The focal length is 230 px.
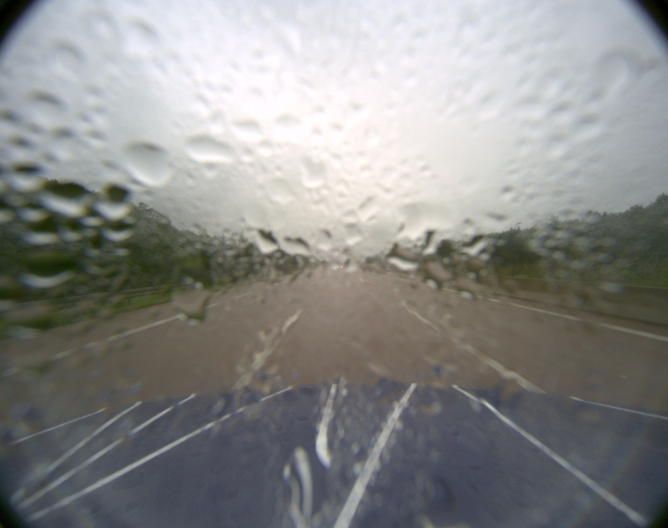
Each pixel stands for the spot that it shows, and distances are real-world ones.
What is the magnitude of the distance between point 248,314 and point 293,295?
4622 millimetres

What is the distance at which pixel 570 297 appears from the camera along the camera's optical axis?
23.3ft

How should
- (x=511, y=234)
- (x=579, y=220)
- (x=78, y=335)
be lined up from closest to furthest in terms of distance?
(x=78, y=335) < (x=579, y=220) < (x=511, y=234)

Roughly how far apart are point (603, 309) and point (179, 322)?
474 inches

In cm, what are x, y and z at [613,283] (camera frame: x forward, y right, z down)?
(670, 794, 50)

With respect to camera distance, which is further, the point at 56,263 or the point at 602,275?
the point at 56,263

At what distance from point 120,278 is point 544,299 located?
115ft

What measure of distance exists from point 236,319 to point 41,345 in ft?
13.9

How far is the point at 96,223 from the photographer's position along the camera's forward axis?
25.6 meters

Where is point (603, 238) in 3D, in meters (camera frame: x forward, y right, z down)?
(47.48, 54.29, -5.60)

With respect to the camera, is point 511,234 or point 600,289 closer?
point 600,289

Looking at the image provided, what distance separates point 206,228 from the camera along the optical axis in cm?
6582

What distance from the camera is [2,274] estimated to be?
17.6m

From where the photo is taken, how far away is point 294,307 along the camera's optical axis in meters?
9.25

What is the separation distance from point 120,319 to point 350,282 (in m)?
15.3

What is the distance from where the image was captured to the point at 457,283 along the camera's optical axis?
13.7 meters

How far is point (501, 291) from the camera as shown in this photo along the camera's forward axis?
9.98 m

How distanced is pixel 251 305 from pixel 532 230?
88610 millimetres

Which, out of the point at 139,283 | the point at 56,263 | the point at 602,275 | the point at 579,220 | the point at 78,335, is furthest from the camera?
the point at 579,220

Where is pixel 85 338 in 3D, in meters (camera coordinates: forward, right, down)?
(5.96, -6.34, 1.82)

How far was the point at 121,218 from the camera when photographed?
27806 mm

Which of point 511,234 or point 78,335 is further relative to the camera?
point 511,234

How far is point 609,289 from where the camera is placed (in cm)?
625
